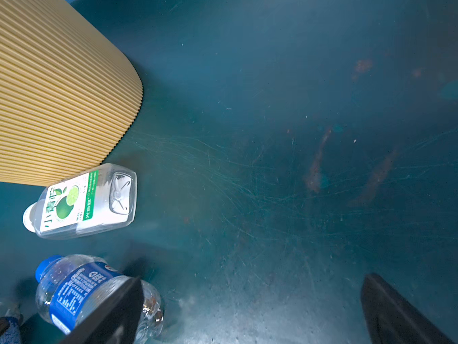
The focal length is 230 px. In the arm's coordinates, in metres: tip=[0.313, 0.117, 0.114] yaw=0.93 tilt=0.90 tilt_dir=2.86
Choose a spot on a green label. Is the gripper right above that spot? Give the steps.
Green label: at (92, 180)
Going straight down, the gripper lands at: (295, 268)
Error right in the image: about -0.217 m
Error up in the image: about 0.083 m
Image right, in the arm's axes = (cos(yaw), sin(yaw)) = (cos(0.93), sin(0.93)) = (0.598, 0.802)
Image up, in the arm's axes = (-sin(yaw), cos(yaw)) = (-0.802, 0.598)
Move = error right * image right + error up * image up = -0.217 * (0.598, 0.802) + 0.083 * (-0.802, 0.598) = (-0.196, -0.124) m
Goal = tip + move = (0.313, 0.117) + (-0.196, -0.124) = (0.117, -0.007) m
Distance to move = sqrt((-0.196)^2 + (-0.124)^2) = 0.232 m
Lined up (within 0.02 m)? 0.232 >= 0.02, so no
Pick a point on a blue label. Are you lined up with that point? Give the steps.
Blue label: at (92, 274)
Going straight down, the gripper lands at: (295, 268)
Error right in the image: about -0.183 m
Error up in the image: about -0.006 m
Image right, in the arm's axes = (cos(yaw), sin(yaw)) = (cos(0.93), sin(0.93)) = (0.598, 0.802)
Image up, in the arm's axes = (-sin(yaw), cos(yaw)) = (-0.802, 0.598)
Move = error right * image right + error up * image up = -0.183 * (0.598, 0.802) + (-0.006) * (-0.802, 0.598) = (-0.105, -0.150) m
Goal = tip + move = (0.313, 0.117) + (-0.105, -0.150) = (0.208, -0.033) m
Distance to move = sqrt((-0.105)^2 + (-0.150)^2) = 0.183 m
Lined up (within 0.02 m)? 0.183 >= 0.02, so no
